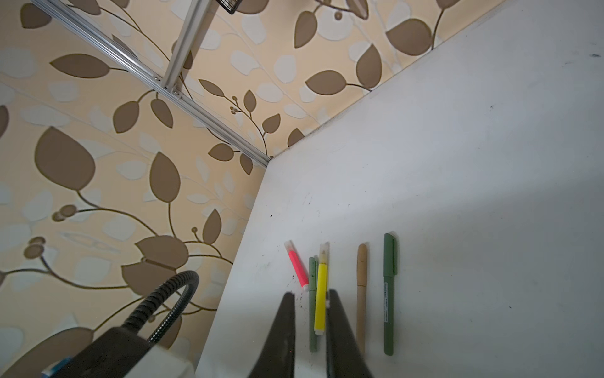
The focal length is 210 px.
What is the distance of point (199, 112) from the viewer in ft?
2.447

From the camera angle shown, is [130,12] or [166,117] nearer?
[130,12]

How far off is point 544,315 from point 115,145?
2.837 ft

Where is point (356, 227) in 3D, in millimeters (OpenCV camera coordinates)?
(89, 69, 375)

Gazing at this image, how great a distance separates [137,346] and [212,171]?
71.9cm

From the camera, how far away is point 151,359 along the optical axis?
0.319 feet

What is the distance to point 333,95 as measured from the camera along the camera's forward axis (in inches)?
24.23

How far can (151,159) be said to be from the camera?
0.636 metres

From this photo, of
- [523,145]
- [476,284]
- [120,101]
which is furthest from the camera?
[120,101]

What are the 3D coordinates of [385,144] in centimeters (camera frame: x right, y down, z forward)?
(15.8, -7.6, 42.6)

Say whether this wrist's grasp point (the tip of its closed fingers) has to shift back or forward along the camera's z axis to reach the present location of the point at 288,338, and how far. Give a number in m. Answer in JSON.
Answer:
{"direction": "back", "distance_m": 0.027}

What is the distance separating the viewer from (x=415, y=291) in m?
0.260

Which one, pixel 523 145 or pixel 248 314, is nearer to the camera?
pixel 523 145

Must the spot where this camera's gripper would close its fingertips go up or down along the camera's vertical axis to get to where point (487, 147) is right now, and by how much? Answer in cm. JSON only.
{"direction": "up", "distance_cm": 9.7}

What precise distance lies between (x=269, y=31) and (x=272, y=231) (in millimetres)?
475

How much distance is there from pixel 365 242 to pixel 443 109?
25.3cm

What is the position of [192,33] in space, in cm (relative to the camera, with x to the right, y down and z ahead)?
(-29.2, -36.2, 53.9)

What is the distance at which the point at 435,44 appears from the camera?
474 mm

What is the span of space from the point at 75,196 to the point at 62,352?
307 millimetres

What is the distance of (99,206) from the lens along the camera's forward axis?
0.531m

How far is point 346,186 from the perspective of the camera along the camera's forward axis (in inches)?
17.74

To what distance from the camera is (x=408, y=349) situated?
0.237 meters

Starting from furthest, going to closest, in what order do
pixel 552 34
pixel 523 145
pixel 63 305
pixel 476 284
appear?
pixel 63 305 > pixel 552 34 > pixel 523 145 > pixel 476 284

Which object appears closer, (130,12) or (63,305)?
(63,305)

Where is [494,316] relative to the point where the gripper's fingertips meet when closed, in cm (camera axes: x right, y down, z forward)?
(17.8, 6.7, 10.7)

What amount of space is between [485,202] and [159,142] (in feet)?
2.646

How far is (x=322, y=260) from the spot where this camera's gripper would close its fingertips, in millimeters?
308
